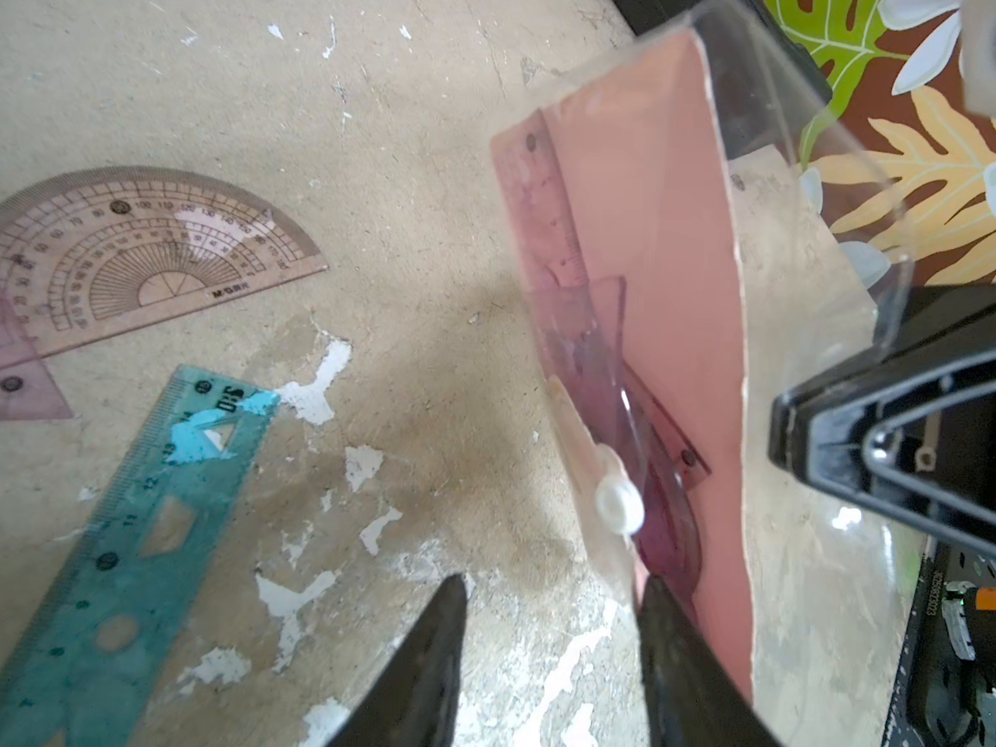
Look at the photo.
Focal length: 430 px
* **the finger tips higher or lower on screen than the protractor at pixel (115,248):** lower
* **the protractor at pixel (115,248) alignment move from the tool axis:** 14.8 centimetres left, then 5.5 centimetres up
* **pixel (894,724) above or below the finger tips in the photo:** below
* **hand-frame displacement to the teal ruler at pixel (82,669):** 12.2 centimetres left, then 2.7 centimetres down, then 0.2 centimetres forward
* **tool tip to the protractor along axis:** 8.0 centimetres
